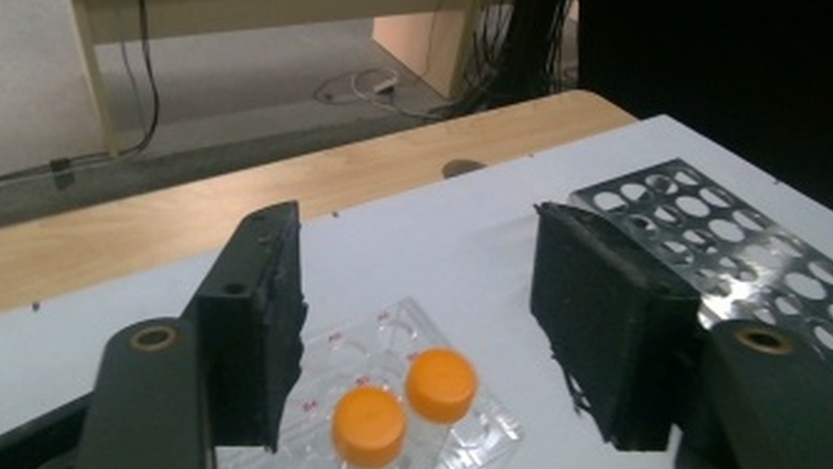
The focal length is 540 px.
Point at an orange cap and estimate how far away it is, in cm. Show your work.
Position in the image: (370, 420)
Opposite edges: (369, 387), (369, 467)
Span in the image = 467 - 387 = 80 px
True span: about 2.1 cm
Depth = focal length * true span / span in the image = 540 * 2.1 / 80 = 14.2 cm
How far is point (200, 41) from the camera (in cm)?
215.6
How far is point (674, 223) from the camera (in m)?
0.309
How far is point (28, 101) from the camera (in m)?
1.734
